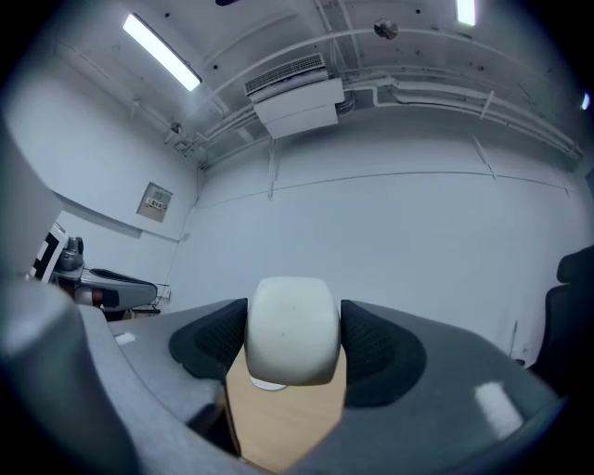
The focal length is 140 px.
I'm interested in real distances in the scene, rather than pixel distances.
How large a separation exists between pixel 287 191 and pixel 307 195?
0.777ft

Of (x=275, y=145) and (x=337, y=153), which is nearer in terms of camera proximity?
(x=337, y=153)

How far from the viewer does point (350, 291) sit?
3.036 feet

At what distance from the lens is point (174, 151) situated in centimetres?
166.0

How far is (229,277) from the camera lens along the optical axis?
136.4 centimetres

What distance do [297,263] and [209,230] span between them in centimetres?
135.4

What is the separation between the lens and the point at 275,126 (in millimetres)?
1322

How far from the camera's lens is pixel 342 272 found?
990 millimetres

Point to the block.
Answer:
[292,329]

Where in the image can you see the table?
[283, 422]

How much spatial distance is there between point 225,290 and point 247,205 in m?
0.977

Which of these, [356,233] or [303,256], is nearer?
[356,233]

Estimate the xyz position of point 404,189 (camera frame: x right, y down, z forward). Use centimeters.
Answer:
(89.1, -37.0, 97.1)

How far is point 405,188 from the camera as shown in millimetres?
969

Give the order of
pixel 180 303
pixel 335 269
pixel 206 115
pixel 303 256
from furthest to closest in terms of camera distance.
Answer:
pixel 180 303 → pixel 206 115 → pixel 303 256 → pixel 335 269

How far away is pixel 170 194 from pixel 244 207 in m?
1.385

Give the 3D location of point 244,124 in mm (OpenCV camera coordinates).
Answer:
(-674, -1420, 1490)

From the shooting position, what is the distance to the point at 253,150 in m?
1.876

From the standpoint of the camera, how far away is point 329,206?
1.184m
